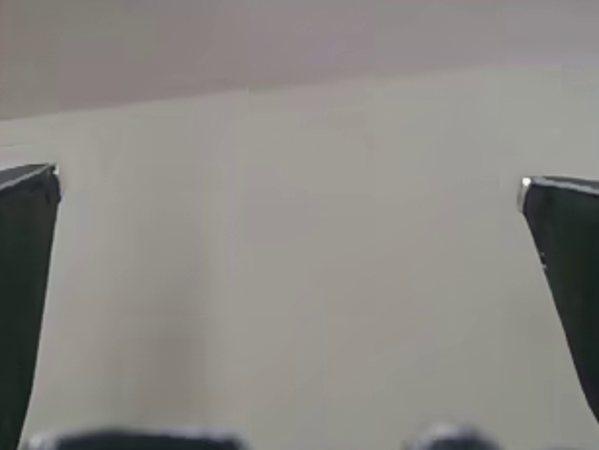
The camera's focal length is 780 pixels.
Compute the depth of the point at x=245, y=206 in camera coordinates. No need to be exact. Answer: It's about 8in away.
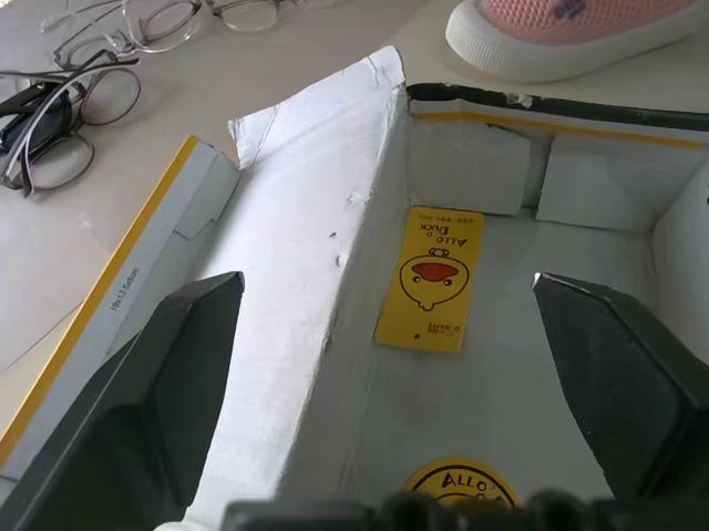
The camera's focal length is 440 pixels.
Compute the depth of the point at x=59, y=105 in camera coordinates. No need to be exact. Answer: It's about 12in away.
